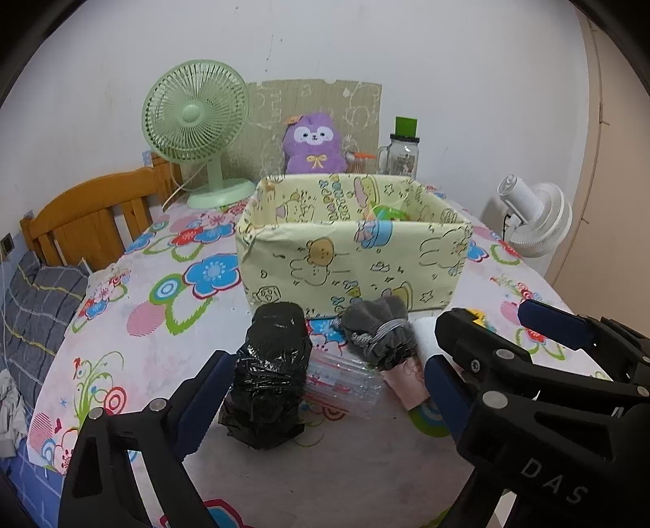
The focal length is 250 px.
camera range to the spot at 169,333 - 21 centimeters
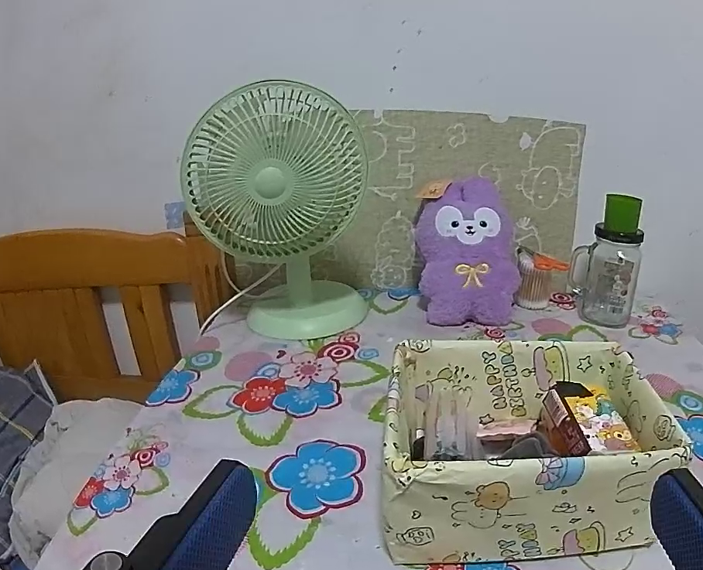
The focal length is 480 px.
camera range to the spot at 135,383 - 88 centimeters
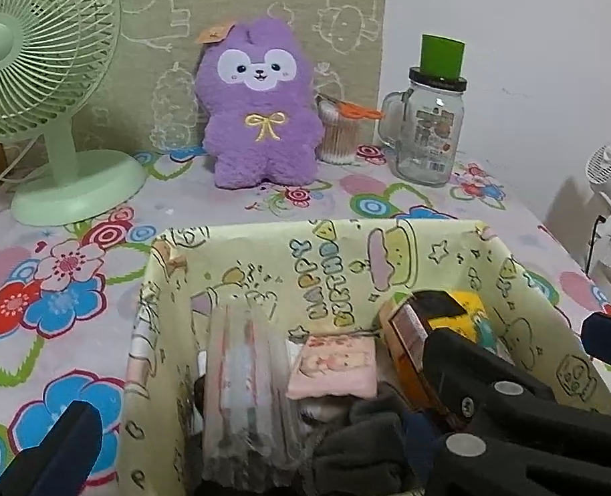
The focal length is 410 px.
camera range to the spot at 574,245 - 84 centimeters
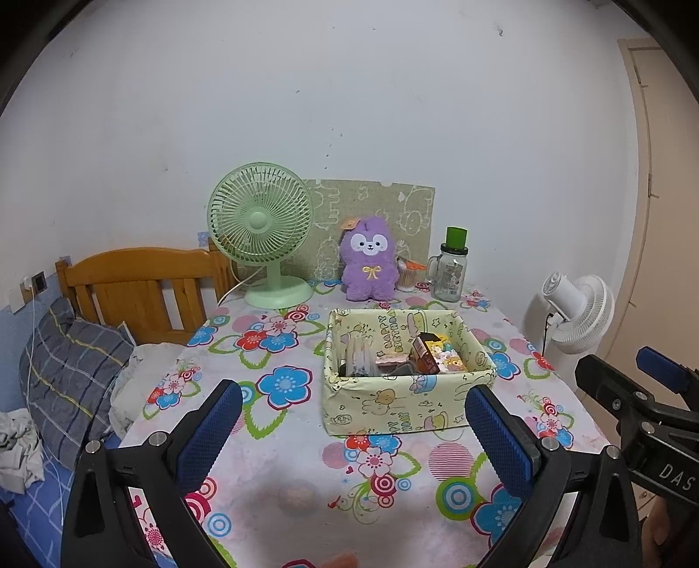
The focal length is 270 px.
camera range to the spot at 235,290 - 68 centimeters
